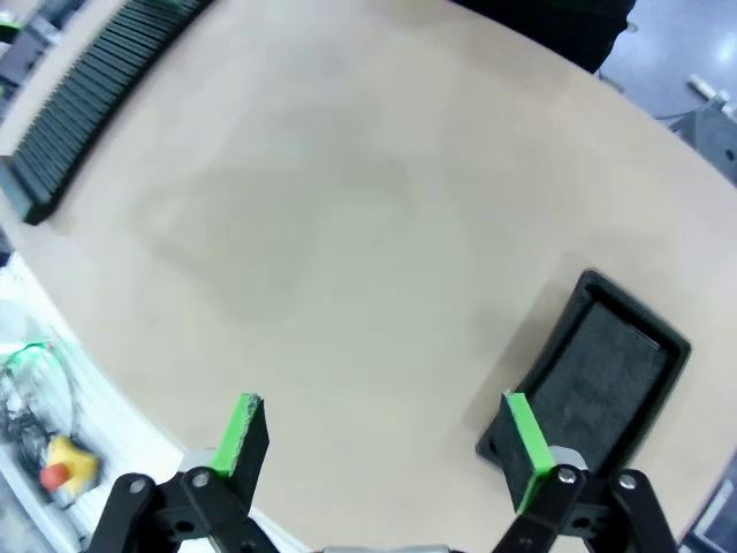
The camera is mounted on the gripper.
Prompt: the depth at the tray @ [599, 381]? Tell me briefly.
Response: About 33.0cm.

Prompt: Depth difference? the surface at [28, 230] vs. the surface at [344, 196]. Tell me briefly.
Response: Around 6.1cm, I think.

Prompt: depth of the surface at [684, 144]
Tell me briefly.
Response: Close to 35.1cm.

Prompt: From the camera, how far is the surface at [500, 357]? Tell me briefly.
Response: 35.5cm, roughly.

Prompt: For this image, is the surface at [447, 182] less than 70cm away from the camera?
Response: yes

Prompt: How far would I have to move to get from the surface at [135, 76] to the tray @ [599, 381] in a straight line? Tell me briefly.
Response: Around 64.2cm, point to point.

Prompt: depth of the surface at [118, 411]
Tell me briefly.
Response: Close to 56.9cm.

